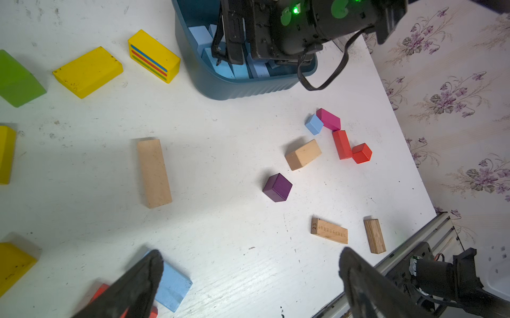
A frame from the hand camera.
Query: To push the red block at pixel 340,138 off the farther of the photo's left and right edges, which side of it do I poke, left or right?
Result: Right.
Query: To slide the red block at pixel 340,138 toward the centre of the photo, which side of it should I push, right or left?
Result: Right.
